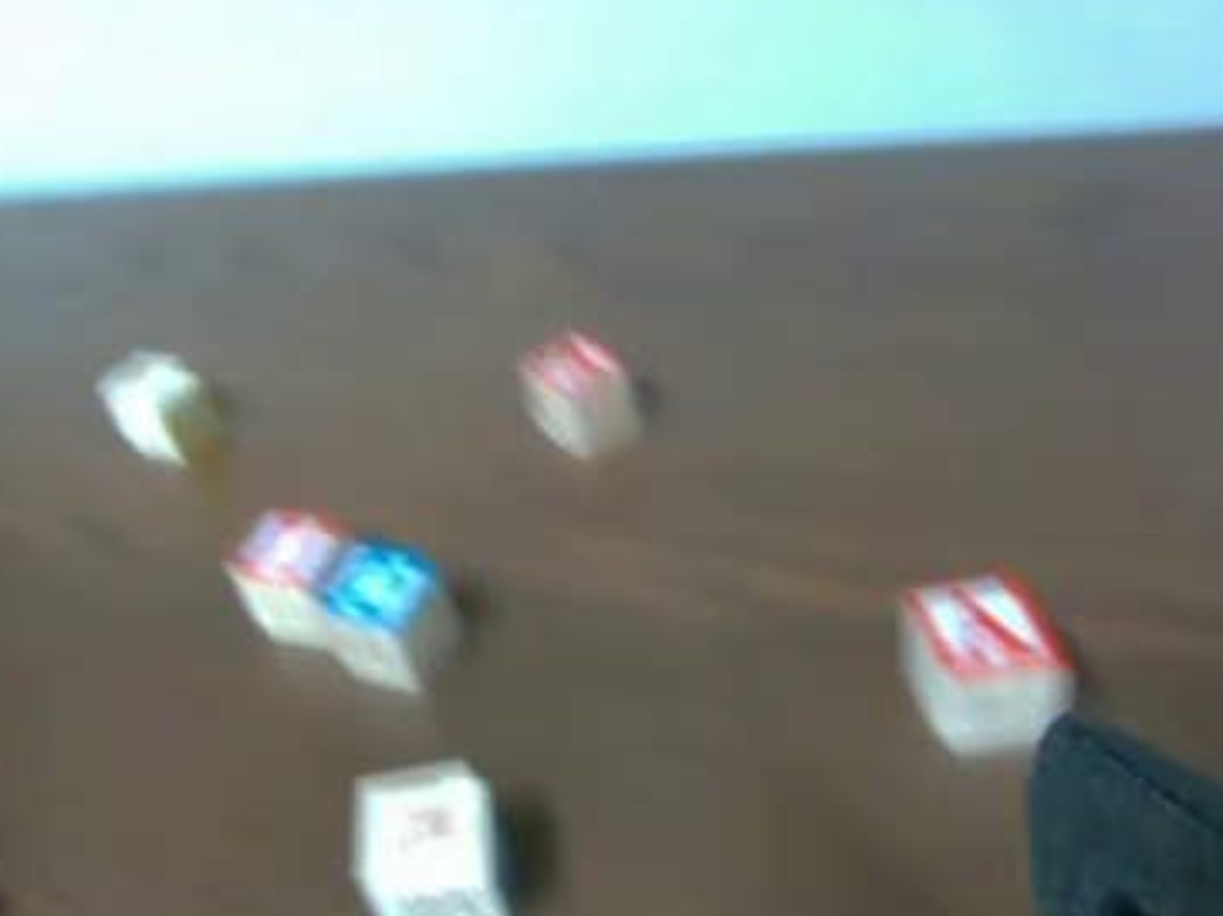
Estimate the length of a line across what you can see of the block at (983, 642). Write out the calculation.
True size ≈ 4.4 cm
Opposite edges: (974, 578), (1000, 748)
Apparent size = √((1000 - 974)² + (748 - 578)²) = 172 px
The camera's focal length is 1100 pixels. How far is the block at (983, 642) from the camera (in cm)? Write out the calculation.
Depth = focal length × true size / apparent size = 1100 × 4.4 / 172 = 28.1 cm
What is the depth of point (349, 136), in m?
0.74
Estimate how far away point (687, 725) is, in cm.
31.7
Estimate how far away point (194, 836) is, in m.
0.32
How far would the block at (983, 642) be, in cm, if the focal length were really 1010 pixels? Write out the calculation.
Depth = focal length × true size / apparent size = 1010 × 4.4 / 172 = 25.8 cm
